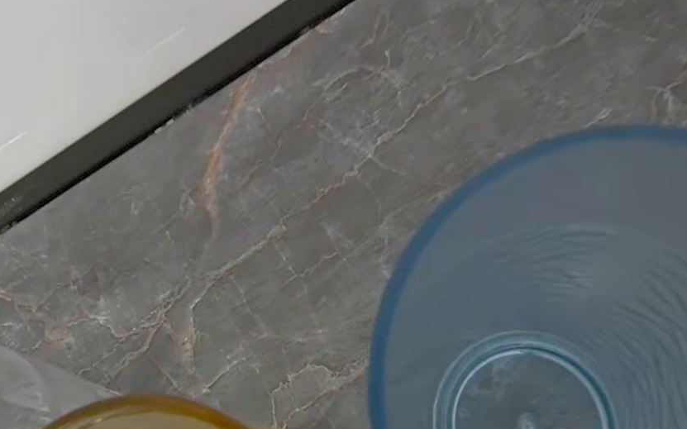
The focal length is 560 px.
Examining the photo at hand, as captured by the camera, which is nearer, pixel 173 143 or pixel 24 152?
pixel 173 143

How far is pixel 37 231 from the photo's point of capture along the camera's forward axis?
0.287 m

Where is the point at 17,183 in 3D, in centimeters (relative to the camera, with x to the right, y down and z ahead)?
(-19.6, -1.7, 32.3)

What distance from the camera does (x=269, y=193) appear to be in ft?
0.886

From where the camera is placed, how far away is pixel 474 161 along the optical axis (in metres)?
0.256

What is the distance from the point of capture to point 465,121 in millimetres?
264

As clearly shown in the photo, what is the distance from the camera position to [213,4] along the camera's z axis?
0.308 metres

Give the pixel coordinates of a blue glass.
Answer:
[681, 417]

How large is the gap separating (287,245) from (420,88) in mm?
93

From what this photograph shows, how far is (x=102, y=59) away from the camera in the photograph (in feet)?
0.984

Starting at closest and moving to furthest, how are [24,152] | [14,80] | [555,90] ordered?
[555,90] < [14,80] < [24,152]

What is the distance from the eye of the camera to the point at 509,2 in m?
0.282

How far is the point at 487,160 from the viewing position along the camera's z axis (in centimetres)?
25.5

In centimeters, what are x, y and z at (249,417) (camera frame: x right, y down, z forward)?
(-4.2, 8.4, 23.3)

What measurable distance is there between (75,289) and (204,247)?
7.2 cm

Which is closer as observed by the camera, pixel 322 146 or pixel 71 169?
pixel 322 146

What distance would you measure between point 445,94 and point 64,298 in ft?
0.689

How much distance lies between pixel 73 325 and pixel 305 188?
0.435 ft
